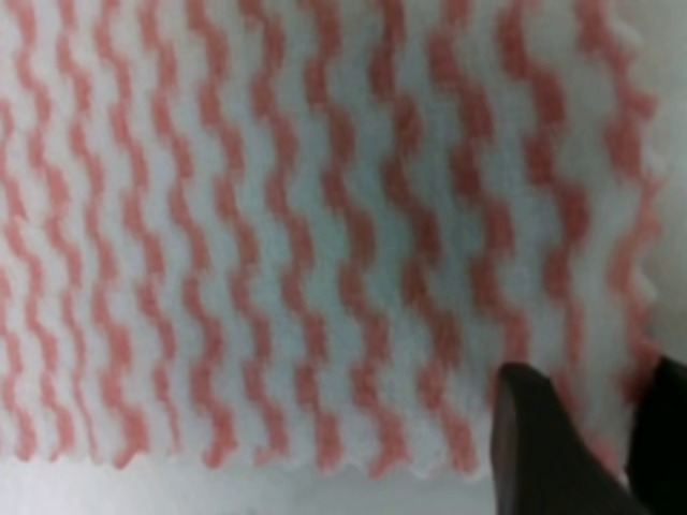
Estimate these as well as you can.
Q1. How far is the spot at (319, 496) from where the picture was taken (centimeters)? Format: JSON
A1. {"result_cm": 13.6}

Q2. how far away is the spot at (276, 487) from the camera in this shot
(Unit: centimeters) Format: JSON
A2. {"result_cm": 14.0}

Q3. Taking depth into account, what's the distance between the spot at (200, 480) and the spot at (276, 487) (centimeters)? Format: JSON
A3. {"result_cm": 1.7}

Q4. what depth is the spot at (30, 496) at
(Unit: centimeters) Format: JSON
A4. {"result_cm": 16.3}

